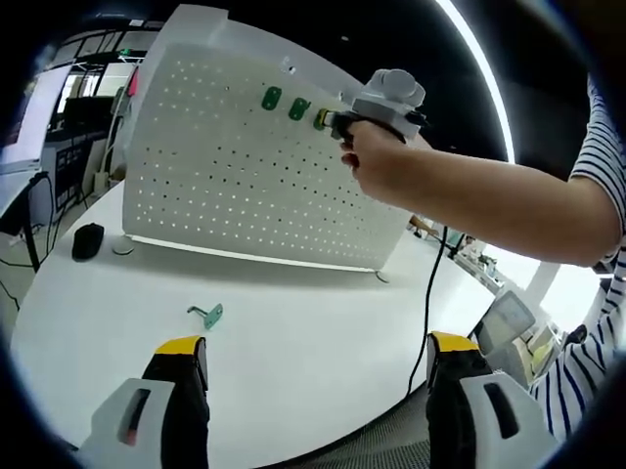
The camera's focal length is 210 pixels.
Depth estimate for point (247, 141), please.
About 12.1 in from the camera.
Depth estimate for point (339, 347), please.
About 12.0 in from the camera.
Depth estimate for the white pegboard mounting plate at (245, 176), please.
About 13.4 in from the camera.
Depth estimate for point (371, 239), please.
About 22.1 in from the camera.
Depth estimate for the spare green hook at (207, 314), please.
About 9.0 in from the camera.
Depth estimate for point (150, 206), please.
About 11.1 in from the camera.
